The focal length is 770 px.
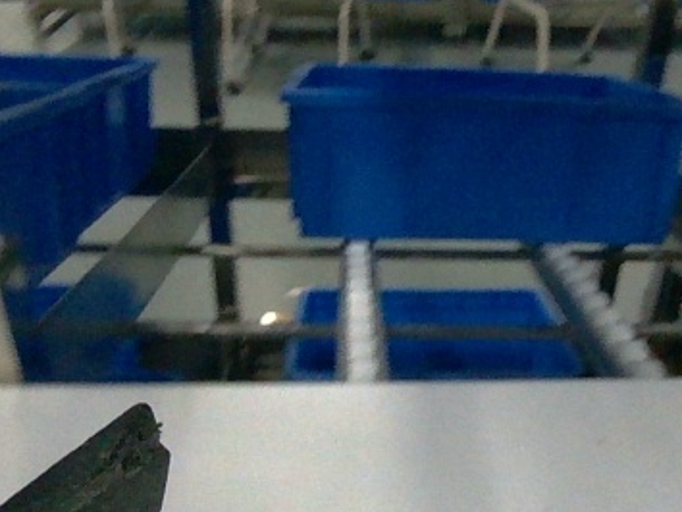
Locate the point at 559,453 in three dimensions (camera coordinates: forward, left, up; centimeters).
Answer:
(43.1, -12.6, -11.4)

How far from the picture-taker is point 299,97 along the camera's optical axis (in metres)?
0.837

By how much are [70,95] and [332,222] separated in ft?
1.005

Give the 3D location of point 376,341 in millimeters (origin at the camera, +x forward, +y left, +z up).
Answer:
(661, -32, -74)

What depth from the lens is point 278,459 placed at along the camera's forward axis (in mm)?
435

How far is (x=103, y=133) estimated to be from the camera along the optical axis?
37.43 inches

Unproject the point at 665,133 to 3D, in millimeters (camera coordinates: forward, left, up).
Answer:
(858, -376, 142)

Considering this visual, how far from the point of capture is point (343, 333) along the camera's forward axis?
69.3 centimetres

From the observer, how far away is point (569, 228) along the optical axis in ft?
2.969

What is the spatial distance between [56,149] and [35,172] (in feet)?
0.208

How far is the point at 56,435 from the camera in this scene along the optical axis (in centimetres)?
44.8

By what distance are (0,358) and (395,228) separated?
0.518 meters

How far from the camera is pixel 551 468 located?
421 mm

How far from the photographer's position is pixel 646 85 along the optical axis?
1.010m

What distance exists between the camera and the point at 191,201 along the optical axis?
102.4 cm

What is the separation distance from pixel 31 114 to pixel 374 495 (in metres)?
0.467

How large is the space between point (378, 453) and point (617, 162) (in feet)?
1.882
